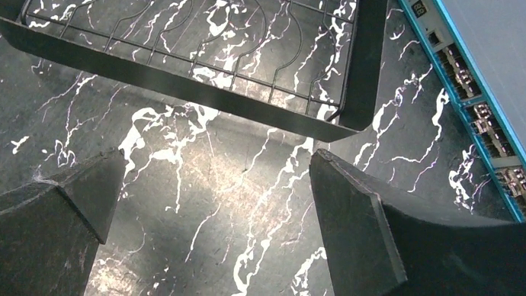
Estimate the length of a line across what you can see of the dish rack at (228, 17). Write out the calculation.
True size ≈ 29.4 cm
Edges: (3, 35), (383, 35)
Size in pixels = 383 - 3 = 380 px
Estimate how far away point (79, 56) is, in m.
0.230
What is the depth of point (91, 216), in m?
0.115
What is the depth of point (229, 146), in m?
0.292
